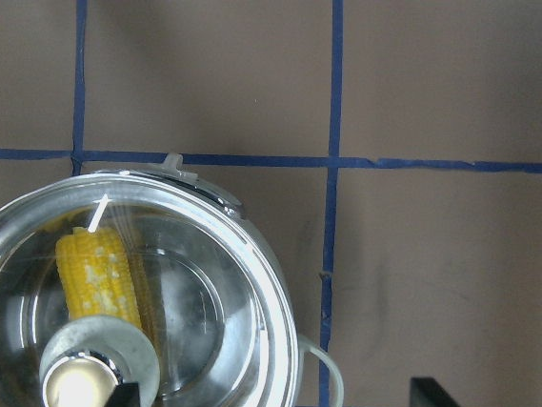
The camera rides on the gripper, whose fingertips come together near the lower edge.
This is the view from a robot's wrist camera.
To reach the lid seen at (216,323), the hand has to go left.
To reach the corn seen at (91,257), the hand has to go left.
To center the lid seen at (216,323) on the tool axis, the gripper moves 3 cm left and 5 cm down.
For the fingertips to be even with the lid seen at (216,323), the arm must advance 22 cm.
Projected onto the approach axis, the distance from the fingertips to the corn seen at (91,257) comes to 17 cm.
